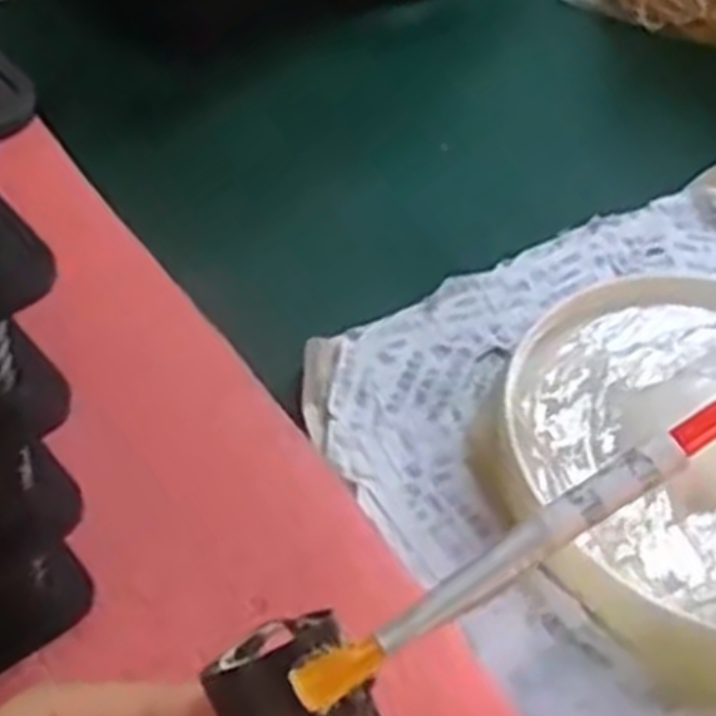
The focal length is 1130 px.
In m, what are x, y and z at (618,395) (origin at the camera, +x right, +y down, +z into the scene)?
(0.072, 0.010, 0.314)

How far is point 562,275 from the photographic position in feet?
1.184

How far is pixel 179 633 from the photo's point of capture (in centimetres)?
26.1

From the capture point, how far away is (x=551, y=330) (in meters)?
0.324

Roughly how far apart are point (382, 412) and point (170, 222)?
127mm

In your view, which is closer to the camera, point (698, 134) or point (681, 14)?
point (681, 14)

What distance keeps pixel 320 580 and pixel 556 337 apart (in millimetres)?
101

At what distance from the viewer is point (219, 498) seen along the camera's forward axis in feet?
0.936

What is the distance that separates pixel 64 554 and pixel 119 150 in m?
0.176

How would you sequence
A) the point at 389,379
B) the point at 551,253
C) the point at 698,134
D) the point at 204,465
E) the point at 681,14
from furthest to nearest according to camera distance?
the point at 698,134 → the point at 681,14 → the point at 551,253 → the point at 389,379 → the point at 204,465

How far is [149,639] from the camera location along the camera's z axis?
0.850ft

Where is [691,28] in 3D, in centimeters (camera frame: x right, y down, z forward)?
(13.8, -13.7, 46.2)

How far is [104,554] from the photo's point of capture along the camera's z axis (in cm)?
27.2

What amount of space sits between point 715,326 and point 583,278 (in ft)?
0.147

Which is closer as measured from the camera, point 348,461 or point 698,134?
point 348,461

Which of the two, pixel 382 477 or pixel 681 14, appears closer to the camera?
pixel 382 477

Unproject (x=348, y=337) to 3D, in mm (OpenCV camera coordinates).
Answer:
(-3, -6, 332)

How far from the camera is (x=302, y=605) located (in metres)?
0.269

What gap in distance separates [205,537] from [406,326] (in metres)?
0.097

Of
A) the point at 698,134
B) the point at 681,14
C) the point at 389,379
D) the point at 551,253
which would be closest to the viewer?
the point at 389,379

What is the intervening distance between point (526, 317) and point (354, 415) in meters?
0.069

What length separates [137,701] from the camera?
185 mm

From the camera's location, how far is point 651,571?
0.276 m
